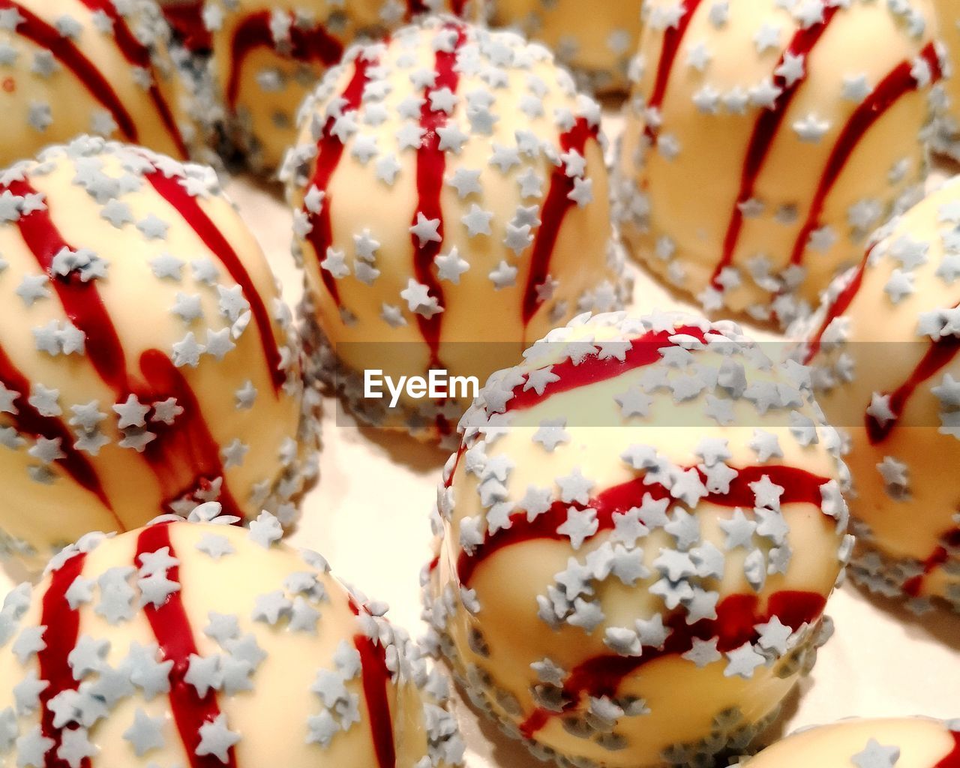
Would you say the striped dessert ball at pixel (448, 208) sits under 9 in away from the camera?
yes
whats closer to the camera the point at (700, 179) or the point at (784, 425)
point at (784, 425)
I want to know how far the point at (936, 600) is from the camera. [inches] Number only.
6.3
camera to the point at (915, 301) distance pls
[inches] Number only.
5.8
